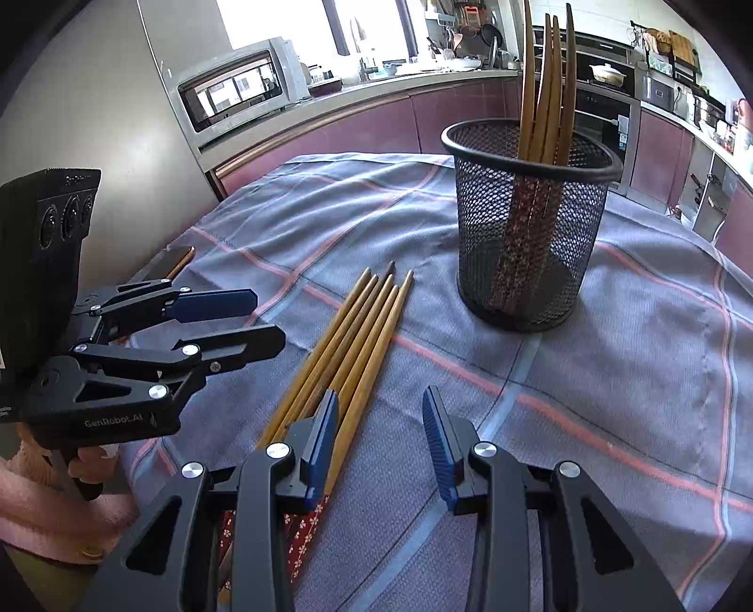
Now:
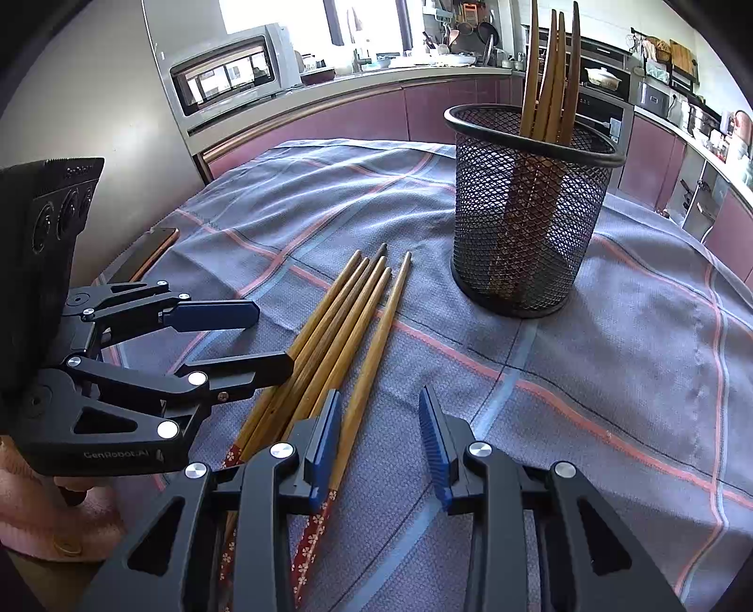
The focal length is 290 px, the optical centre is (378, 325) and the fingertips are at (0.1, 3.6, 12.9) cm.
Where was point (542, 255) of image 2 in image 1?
[544, 269]
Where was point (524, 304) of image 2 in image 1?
[527, 319]
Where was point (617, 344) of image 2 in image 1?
[621, 354]
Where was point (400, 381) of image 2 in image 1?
[407, 397]
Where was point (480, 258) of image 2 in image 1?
[483, 275]
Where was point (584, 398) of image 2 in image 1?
[585, 411]
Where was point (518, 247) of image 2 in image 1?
[520, 263]
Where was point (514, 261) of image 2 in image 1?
[516, 277]
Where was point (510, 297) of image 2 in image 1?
[513, 313]
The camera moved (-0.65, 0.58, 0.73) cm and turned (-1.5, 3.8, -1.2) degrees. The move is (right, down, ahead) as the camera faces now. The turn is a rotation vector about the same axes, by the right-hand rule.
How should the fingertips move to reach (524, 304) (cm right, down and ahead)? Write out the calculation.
Same point in image 1: (527, 319)
Lens distortion: small
Corrected for the turn = (527, 319) rotated by (1.5, -3.8, 1.2) degrees = (504, 315)
Disparity in x = 504 - 524 = -20 px
Pixels from centre = 504 - 378 = 126 px
Depth = (focal length * move right - pixels from centre * move ahead) / disparity = (290 * (-0.65) - 126 * 0.73) / (-20) = (-188.5 - 91.98) / (-20) = -280.48 / (-20) = 14.0 cm
Right of the camera ≈ 7.8 cm
Down from the camera ≈ -1.1 cm
From the fingertips = (right, down, depth) - fingertips = (7.8, -1.1, 14.0) - (0.1, 3.6, 12.9) = (7.7, -4.7, 1.1) cm
Between the fingers? no
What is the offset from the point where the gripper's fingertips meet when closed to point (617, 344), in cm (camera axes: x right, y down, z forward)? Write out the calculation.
Same point in image 1: (621, 354)
Lens distortion: noticeable, but triangulation still works here
Corrected for the turn = (621, 354) rotated by (1.5, -3.8, 1.2) degrees = (589, 350)
Disparity in x = 589 - 617 = -28 px
Pixels from centre = 589 - 378 = 211 px
Depth = (focal length * move right - pixels from centre * move ahead) / disparity = (290 * (-0.65) - 211 * 0.73) / (-28) = (-188.5 - 154.03) / (-28) = -342.53 / (-28) = 12.2 cm
Right of the camera ≈ 13.5 cm
Down from the camera ≈ 1.0 cm
From the fingertips = (right, down, depth) - fingertips = (13.5, 1.0, 12.2) - (0.1, 3.6, 12.9) = (13.4, -2.6, -0.7) cm
Between the fingers? no
